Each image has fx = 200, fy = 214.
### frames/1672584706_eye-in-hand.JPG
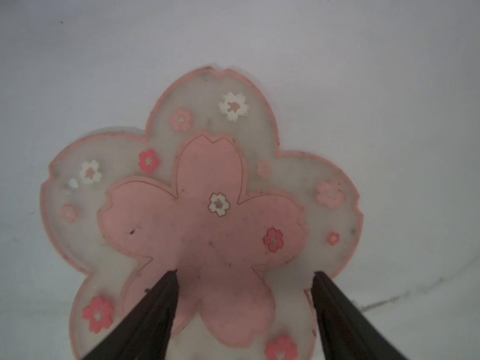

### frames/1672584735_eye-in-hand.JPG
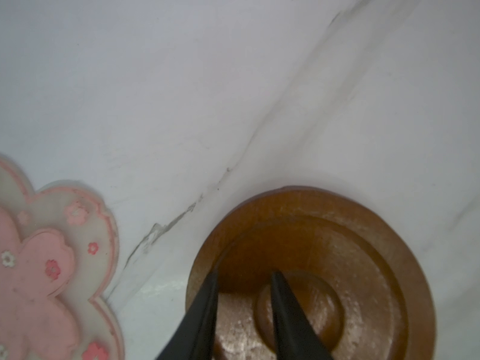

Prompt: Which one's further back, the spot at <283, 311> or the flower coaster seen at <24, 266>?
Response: The flower coaster seen at <24, 266> is farther.

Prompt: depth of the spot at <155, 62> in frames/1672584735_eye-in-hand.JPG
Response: Somewhere near 4.1 inches.

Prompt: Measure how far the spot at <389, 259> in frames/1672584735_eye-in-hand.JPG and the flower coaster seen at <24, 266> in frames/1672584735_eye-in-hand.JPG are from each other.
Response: roughly 7.7 inches

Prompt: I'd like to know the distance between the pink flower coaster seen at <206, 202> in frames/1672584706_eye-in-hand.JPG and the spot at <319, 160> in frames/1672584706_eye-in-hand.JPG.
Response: About 2.4 inches, straight-line.

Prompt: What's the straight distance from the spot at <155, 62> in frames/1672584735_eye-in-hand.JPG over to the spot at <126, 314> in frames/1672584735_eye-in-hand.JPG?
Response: roughly 5.2 inches

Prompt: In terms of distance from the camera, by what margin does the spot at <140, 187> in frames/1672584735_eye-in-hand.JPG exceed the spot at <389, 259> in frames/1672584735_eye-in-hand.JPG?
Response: 1.2 inches behind.

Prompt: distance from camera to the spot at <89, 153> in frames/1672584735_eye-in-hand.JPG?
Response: That's 4.5 inches.

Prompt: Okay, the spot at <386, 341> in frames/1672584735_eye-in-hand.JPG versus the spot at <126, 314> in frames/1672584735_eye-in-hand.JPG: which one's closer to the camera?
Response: The spot at <386, 341> in frames/1672584735_eye-in-hand.JPG is closer to the camera.

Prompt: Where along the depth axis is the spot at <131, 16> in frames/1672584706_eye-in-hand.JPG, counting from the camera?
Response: Estimated at 3.8 inches.

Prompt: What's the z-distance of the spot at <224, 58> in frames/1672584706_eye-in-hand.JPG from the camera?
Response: 3.9 inches or so.

